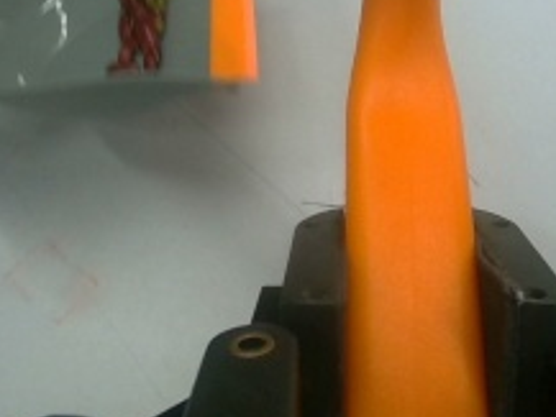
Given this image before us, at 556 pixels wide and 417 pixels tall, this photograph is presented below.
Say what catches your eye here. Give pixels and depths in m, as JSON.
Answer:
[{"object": "dustpan", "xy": [67, 6], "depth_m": 0.303}, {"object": "brush", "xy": [413, 251], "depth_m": 0.087}]

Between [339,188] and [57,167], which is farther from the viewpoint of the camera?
[57,167]

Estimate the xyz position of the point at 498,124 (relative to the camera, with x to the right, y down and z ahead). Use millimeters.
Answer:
(103, -40, 250)

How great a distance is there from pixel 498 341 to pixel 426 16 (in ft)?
0.221

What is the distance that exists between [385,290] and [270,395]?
3.1 cm

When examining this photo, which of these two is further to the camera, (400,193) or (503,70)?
(503,70)

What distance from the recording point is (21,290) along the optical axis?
0.262 m

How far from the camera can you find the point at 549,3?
288 mm

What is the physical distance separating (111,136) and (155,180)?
1.76 inches

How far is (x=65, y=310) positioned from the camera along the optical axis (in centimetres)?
25.0

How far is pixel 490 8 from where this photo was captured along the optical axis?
0.974 ft

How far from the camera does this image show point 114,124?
1.026ft

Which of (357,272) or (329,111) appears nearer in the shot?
(357,272)

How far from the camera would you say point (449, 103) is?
10.3 cm

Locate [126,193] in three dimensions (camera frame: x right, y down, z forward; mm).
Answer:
(-72, -7, 282)

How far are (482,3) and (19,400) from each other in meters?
0.295

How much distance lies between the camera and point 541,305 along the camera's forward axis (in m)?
0.070

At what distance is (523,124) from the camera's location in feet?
0.808
